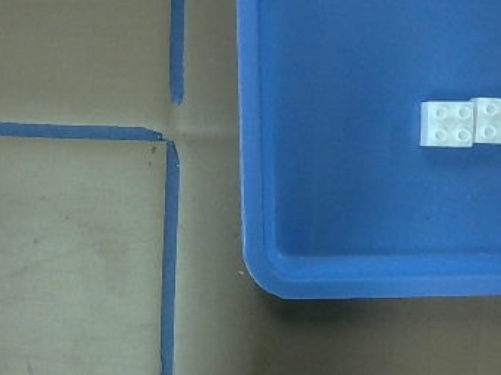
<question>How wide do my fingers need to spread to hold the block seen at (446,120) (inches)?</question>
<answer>The block seen at (446,120): about 1.4 inches.</answer>
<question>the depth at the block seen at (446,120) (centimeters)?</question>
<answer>Looks like 47.8 centimeters.</answer>
